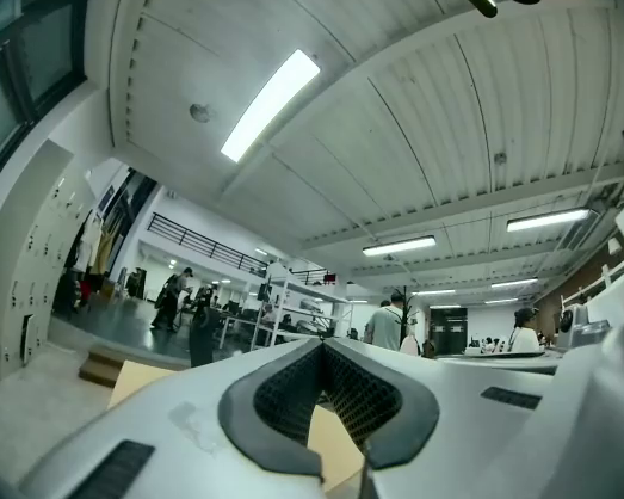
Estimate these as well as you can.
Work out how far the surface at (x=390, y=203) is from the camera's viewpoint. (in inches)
Along the camera's viewing axis, the surface at (x=390, y=203) is 87.7 inches out.
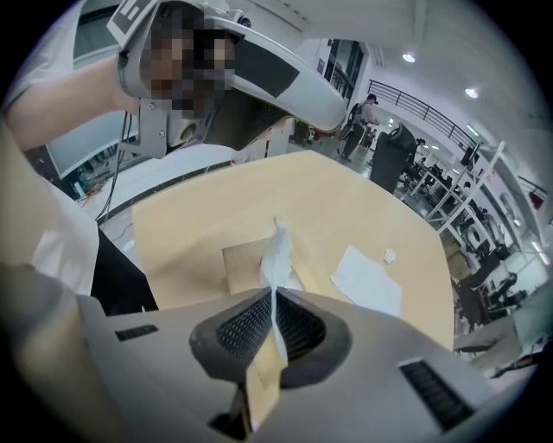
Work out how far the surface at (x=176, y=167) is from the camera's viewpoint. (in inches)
Along the camera's viewing axis, the surface at (x=176, y=167) is 61.2 inches out.
